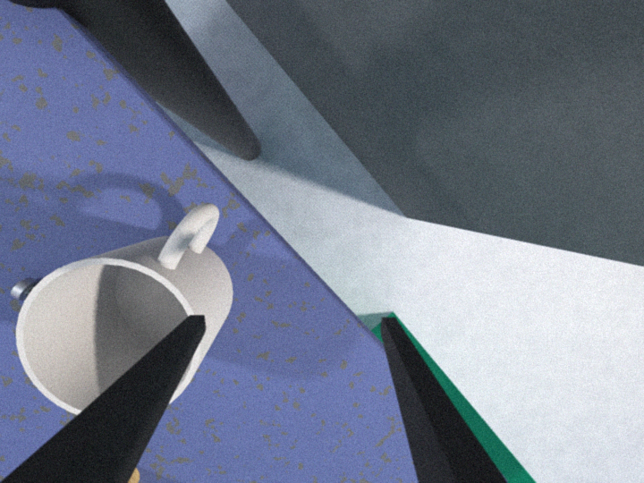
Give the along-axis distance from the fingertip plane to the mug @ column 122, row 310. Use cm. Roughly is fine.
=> 10 centimetres.
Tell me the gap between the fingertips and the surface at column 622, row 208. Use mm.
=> 400 millimetres.
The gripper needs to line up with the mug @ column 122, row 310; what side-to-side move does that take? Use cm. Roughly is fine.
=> Left by 14 centimetres.
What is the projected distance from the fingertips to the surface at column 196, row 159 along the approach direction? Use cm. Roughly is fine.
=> 12 centimetres.
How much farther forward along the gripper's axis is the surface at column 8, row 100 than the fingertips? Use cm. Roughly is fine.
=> 12 centimetres.
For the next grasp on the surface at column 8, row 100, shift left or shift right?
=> Left.
